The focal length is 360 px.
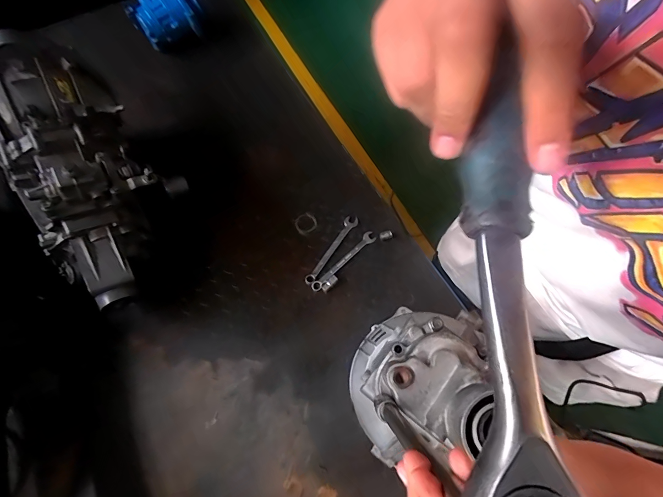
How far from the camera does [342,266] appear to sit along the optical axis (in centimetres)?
79.2

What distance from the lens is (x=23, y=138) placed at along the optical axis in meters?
0.656

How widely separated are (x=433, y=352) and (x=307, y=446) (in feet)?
1.348

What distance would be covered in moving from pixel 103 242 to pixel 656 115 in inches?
30.74

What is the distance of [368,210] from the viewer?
0.847 m

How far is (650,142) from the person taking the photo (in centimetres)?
24.3

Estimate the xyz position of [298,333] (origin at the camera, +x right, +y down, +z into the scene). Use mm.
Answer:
(-68, 177, 747)

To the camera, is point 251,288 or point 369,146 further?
point 251,288

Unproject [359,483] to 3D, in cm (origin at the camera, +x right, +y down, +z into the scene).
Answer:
(4.9, 41.7, 63.5)

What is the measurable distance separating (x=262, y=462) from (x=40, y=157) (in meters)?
0.697

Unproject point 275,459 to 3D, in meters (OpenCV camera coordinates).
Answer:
(-0.100, 0.382, 0.648)

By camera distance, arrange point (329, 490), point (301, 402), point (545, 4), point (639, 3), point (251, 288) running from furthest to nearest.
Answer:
point (251, 288) > point (301, 402) > point (329, 490) > point (639, 3) > point (545, 4)

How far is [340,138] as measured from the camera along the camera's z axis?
0.667 metres

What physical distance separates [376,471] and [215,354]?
1.230 ft

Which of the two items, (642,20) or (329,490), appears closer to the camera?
(642,20)

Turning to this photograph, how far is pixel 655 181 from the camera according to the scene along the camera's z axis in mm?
251

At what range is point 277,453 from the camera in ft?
2.143

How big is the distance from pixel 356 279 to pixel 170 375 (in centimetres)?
41.9

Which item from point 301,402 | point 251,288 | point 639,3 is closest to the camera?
point 639,3

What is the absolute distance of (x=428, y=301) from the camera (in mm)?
755

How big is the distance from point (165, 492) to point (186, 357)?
0.228 m

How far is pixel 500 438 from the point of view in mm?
123

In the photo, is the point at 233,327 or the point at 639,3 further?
the point at 233,327
